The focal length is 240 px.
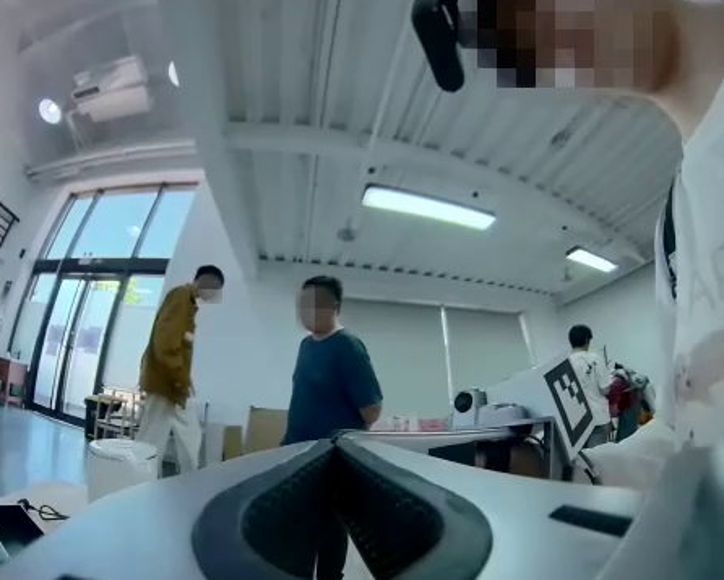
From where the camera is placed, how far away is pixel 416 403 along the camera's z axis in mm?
3289

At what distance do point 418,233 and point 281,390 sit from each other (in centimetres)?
254.4

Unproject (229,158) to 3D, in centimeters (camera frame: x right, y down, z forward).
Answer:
(-97.7, -104.6, 162.5)

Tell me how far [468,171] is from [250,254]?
8.010ft

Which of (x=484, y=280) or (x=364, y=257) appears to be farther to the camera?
(x=484, y=280)

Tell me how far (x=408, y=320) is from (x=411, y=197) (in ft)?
7.146

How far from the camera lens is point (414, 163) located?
190.5 centimetres

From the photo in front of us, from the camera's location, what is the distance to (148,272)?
9.483ft

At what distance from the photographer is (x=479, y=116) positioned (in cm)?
164.1

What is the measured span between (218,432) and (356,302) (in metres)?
2.517

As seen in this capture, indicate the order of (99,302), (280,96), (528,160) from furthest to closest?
(99,302) → (528,160) → (280,96)

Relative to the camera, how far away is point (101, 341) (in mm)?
2226

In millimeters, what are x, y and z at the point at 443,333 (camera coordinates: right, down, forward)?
(1312, 677, 3835)

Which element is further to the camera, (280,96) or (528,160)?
(528,160)

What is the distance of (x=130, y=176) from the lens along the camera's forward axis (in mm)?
3277

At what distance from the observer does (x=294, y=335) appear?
305.0 cm

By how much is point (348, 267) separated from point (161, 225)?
3246mm

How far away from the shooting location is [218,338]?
2.697 meters

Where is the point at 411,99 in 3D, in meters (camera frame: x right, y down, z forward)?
(0.385, -1.351, 1.556)

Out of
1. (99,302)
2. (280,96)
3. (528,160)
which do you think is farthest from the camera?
(99,302)

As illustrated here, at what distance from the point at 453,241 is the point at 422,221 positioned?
0.602m

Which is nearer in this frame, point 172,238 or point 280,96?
point 280,96

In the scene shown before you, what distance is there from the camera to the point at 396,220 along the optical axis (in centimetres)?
276.2
